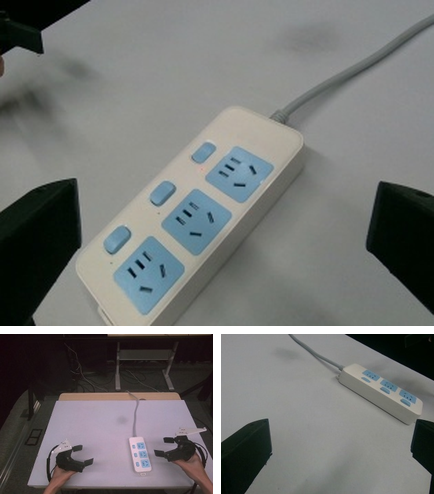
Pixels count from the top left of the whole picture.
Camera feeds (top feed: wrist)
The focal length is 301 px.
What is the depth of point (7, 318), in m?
0.062
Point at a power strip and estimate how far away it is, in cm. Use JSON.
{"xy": [197, 213], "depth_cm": 18.9}
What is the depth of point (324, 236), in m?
0.187
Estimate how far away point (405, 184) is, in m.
0.191
